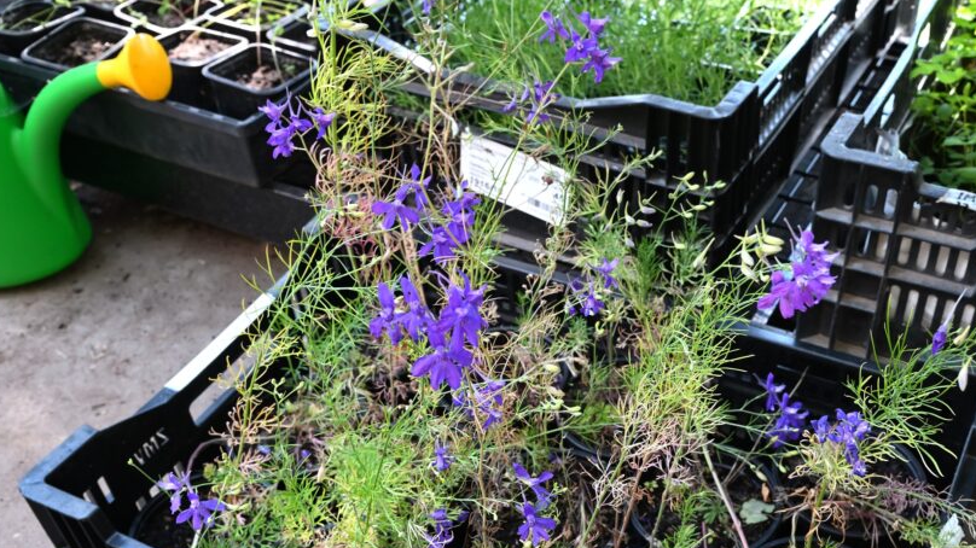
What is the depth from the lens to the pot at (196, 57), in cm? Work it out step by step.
Edge pixels: (160, 40), (244, 40)
Physical size across the line of sight: about 10.4 cm
Size in the image = 244 - 160 = 84 px
Focal length: about 1100 px
Distance from the camera = focal length * physical size / size in the image = 1100 * 10.4 / 84 = 136.2 cm
